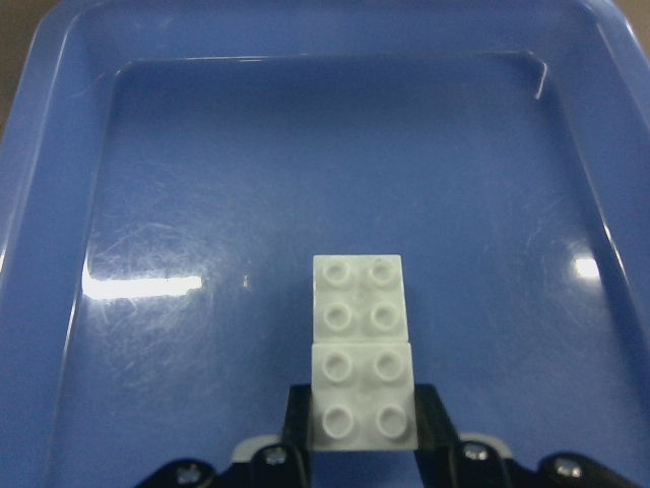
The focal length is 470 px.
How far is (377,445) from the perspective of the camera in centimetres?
13.5

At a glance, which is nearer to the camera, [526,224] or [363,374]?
[363,374]

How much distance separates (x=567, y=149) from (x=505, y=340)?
0.326ft

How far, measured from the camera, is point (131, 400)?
0.540 feet

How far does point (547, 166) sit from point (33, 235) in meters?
0.213

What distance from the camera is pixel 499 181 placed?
20.9 centimetres

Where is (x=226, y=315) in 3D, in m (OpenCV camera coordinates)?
(-0.040, 0.029, 0.179)

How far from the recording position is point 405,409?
0.459ft

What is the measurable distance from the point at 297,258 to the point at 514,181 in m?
0.103

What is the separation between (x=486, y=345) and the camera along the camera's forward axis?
17.6 cm

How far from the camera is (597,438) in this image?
16.2 centimetres

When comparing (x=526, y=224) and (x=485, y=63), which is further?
(x=485, y=63)

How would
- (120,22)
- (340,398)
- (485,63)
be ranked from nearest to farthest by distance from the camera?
(340,398) < (120,22) < (485,63)

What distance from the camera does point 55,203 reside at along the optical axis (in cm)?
18.2

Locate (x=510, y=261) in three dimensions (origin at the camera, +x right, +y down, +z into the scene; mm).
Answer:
(73, 9, 191)

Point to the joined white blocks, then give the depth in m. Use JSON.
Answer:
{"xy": [361, 305], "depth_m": 0.157}

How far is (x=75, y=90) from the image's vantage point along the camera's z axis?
0.673 ft

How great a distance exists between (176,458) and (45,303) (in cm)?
7.3
